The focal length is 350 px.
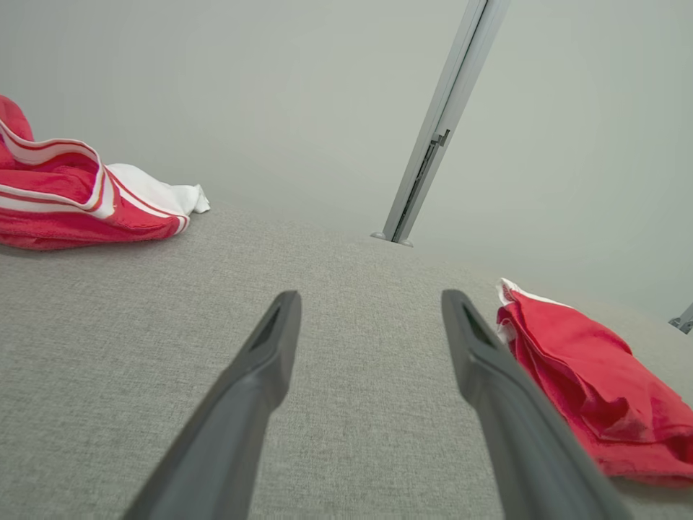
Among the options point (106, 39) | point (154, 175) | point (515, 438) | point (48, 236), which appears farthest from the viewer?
point (154, 175)

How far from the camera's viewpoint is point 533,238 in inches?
33.94

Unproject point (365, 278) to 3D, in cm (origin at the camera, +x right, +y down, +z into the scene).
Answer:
(1.9, 1.9, 36.2)

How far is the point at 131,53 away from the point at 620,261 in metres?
1.20

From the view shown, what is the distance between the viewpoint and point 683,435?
20.5cm

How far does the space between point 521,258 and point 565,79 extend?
16.34 inches

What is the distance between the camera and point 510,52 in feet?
2.18

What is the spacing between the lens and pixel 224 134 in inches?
28.61

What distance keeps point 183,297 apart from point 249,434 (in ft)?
0.73

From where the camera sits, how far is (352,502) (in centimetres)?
17.7

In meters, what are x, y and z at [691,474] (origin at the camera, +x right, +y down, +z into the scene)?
(0.222, 0.139, 0.196)

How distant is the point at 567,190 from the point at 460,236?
0.891ft

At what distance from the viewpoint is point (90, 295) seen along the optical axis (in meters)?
0.25

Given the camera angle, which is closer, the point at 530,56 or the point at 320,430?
the point at 320,430

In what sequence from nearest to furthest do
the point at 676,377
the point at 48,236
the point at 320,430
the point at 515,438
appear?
the point at 515,438 < the point at 320,430 < the point at 48,236 < the point at 676,377

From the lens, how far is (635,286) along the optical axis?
37.11 inches

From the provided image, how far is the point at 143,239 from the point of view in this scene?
0.29 m

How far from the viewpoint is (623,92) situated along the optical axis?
69.7cm

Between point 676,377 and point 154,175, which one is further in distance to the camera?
point 154,175

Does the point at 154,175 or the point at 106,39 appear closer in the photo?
the point at 106,39

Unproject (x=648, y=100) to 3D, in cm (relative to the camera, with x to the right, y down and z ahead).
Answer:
(64.5, -34.5, 70.2)

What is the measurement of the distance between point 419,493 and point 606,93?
2.824 feet

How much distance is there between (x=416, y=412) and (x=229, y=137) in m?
0.67
